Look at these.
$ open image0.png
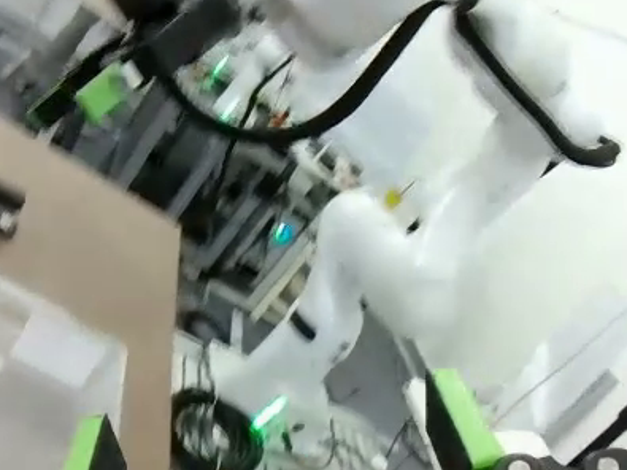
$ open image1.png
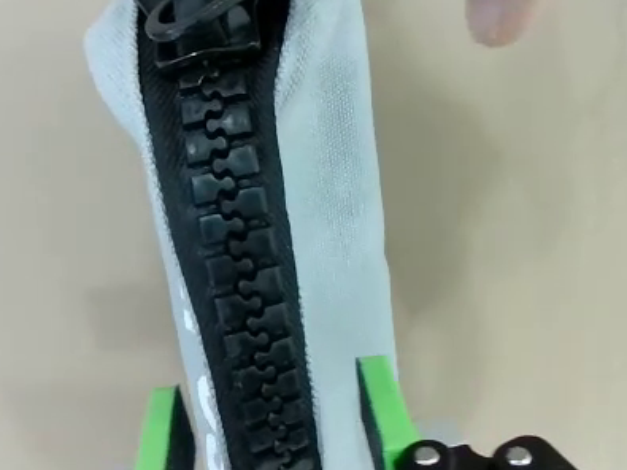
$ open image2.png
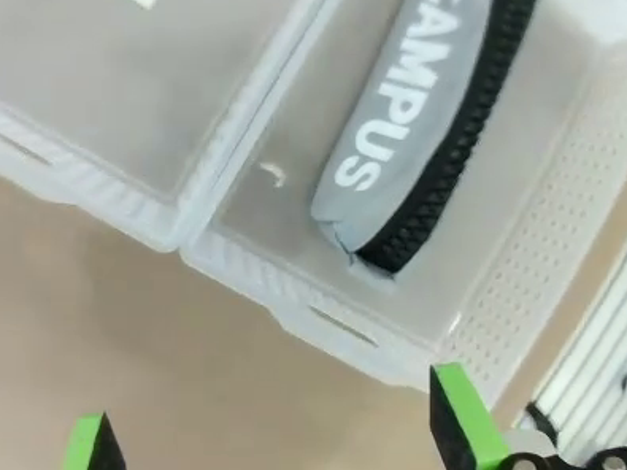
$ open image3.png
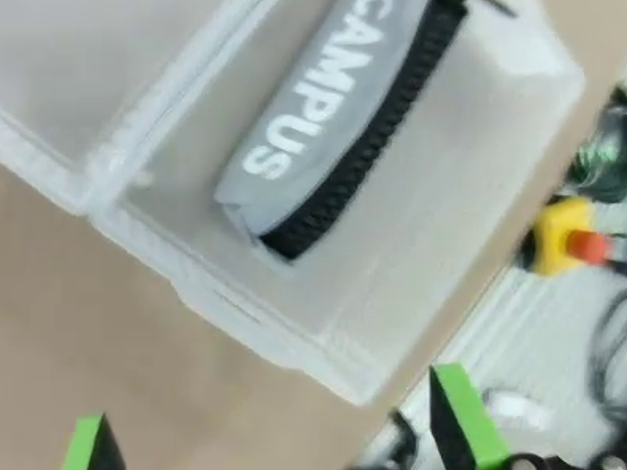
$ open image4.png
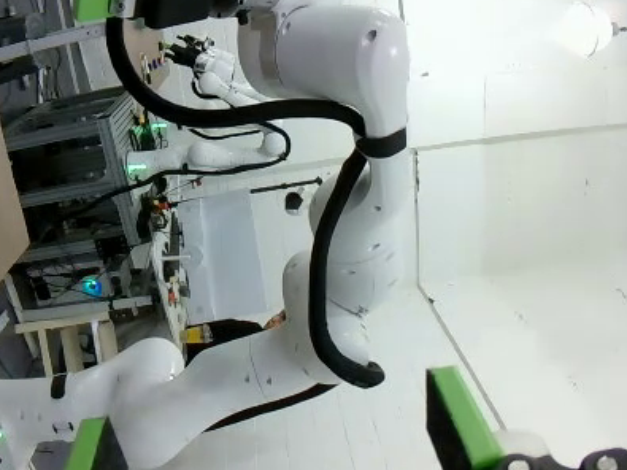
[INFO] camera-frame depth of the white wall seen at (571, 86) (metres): 4.2
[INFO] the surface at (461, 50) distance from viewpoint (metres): 4.0
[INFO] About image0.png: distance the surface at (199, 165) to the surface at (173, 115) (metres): 0.3
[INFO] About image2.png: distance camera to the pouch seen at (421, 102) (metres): 0.3
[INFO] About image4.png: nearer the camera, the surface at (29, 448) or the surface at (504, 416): surface at (29, 448)
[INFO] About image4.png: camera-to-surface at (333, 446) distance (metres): 3.5
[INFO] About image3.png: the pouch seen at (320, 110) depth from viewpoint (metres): 0.3
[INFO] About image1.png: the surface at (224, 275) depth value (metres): 0.1
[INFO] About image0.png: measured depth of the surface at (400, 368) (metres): 3.6
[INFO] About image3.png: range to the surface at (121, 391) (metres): 0.4
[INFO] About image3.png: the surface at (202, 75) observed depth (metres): 0.3
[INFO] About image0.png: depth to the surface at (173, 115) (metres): 2.4
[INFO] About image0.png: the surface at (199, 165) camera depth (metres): 2.5
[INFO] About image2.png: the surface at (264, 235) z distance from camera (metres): 0.4
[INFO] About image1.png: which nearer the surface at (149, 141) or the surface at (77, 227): surface at (149, 141)
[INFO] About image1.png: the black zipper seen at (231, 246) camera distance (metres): 0.1
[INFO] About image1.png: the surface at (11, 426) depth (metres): 0.2
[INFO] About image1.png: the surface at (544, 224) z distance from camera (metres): 0.2
